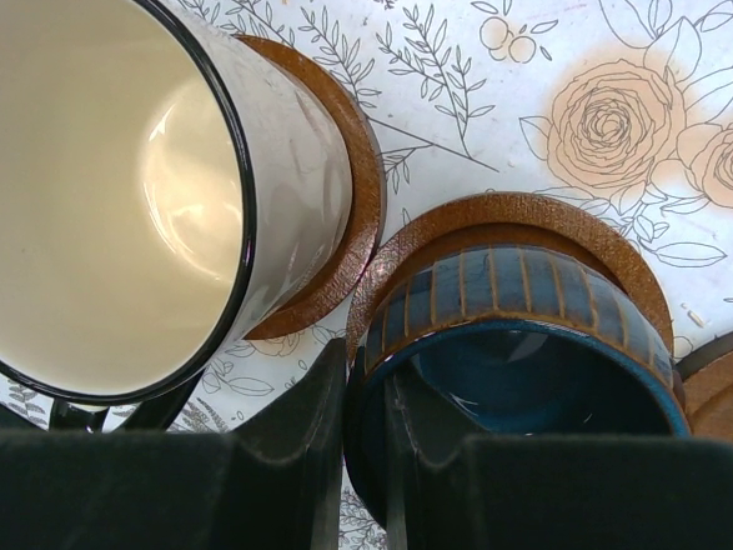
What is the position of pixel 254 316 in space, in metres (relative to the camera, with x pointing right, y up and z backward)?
(-0.025, -0.009, -0.109)

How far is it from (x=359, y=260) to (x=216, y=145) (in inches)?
2.53

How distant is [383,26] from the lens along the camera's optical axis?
0.166 metres

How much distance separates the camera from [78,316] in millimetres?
129

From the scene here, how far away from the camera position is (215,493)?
0.116 ft

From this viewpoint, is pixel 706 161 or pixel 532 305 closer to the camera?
pixel 532 305

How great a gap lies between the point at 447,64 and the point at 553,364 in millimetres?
104

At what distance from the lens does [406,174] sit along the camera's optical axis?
17.5 cm

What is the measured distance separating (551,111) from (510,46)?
25mm

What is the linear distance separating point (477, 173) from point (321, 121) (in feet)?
0.191

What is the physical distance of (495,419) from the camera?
16.7 centimetres

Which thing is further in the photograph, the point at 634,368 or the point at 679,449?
the point at 634,368

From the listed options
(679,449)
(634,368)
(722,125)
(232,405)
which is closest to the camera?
(679,449)

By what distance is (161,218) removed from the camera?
0.590 feet

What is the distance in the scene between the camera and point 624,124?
155 millimetres

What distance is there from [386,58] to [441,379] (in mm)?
112

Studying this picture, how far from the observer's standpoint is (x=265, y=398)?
8.23 inches

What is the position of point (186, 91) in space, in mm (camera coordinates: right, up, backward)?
(-60, 61, -166)

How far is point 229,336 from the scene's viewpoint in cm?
10.0

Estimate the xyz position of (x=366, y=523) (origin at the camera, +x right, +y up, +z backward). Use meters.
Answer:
(0.000, -0.109, -0.211)

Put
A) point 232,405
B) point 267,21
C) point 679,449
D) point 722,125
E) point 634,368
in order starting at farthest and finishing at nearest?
point 232,405 > point 267,21 > point 722,125 > point 634,368 > point 679,449

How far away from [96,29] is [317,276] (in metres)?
0.099

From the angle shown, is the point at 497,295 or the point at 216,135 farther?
the point at 216,135
